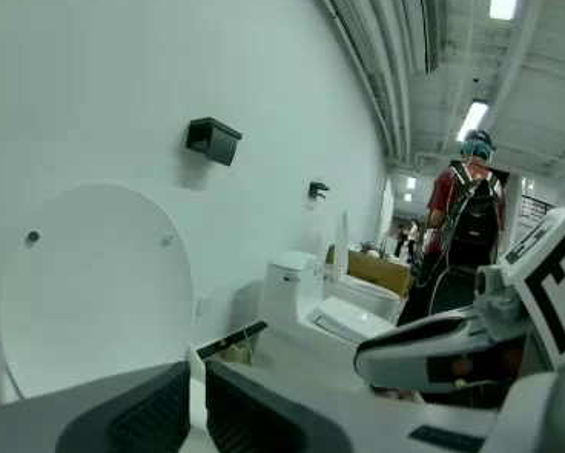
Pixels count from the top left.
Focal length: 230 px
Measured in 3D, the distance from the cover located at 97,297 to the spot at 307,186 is 152.5 cm.
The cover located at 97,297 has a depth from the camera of 28.1 cm.
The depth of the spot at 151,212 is 37.9 cm.
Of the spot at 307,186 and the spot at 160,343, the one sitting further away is the spot at 307,186.
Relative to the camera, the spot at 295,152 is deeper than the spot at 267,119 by 30.8 cm.
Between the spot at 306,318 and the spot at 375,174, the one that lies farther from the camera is the spot at 375,174.
